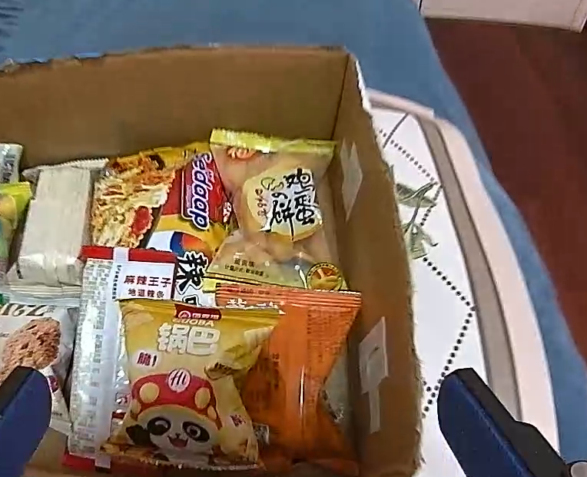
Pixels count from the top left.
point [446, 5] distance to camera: 152.9 cm.
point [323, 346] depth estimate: 24.2 cm.
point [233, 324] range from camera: 22.6 cm.
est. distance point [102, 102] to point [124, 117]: 1.9 cm.
